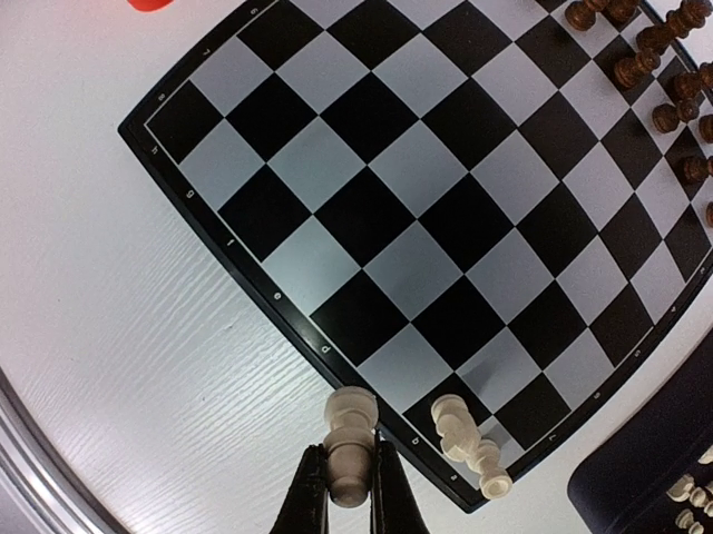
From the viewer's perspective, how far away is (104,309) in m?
0.192

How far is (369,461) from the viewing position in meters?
0.085

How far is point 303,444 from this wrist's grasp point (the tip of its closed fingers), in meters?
0.108

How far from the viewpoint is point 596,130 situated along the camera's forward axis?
15.1 centimetres

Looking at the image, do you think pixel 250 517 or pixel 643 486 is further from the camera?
pixel 250 517

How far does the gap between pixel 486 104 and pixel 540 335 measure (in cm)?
10.9

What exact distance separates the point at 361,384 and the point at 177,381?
10.4cm

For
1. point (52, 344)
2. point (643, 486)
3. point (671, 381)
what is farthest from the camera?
point (52, 344)

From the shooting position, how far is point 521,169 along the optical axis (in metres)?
0.156

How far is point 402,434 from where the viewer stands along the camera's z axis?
17.0 cm

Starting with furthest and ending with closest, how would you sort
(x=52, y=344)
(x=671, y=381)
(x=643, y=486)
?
(x=52, y=344), (x=671, y=381), (x=643, y=486)

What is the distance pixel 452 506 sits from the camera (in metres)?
0.187

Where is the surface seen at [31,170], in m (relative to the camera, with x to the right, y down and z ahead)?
(-0.212, -0.065, 0.190)

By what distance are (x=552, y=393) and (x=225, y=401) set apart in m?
0.168

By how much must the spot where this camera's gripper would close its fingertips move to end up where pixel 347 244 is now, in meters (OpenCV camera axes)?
(0.000, -0.062, 0.070)

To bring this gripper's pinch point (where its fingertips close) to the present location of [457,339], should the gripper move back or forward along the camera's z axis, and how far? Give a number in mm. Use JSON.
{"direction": "forward", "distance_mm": 71}

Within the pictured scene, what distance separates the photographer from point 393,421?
169 millimetres

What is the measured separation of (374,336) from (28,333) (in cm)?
23.7

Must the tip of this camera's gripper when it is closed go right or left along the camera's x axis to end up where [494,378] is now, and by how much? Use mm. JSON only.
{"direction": "right", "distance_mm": 68}

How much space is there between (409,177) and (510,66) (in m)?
0.075

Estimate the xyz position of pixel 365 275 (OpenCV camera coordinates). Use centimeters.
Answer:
(0.7, 0.3, 16.4)

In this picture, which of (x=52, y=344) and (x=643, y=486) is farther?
(x=52, y=344)

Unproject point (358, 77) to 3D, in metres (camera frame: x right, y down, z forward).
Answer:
(0.004, -0.085, 0.158)

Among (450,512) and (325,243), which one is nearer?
(325,243)

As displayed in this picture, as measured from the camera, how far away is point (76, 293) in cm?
19.3

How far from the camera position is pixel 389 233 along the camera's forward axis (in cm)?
16.2
